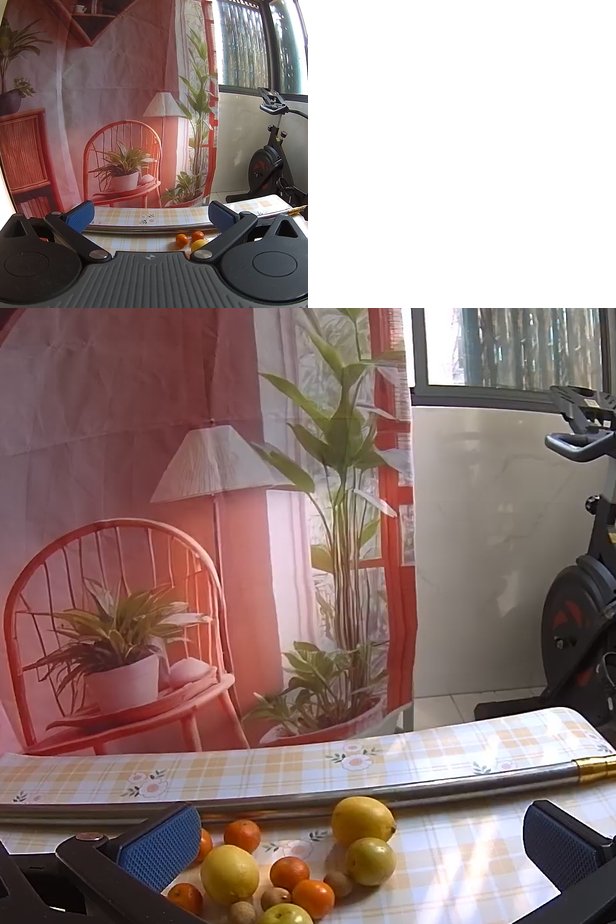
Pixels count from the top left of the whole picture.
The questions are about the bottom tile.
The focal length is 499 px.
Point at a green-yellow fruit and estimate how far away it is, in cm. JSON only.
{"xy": [370, 861], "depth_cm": 46.5}
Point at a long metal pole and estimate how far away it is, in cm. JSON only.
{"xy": [452, 790], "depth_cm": 57.6}
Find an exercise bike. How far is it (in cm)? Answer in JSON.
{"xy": [605, 611], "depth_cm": 121.3}
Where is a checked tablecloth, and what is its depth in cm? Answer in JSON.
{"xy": [485, 883], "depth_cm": 47.0}
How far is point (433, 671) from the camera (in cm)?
182.2
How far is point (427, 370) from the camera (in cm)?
149.6
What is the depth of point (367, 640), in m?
1.23
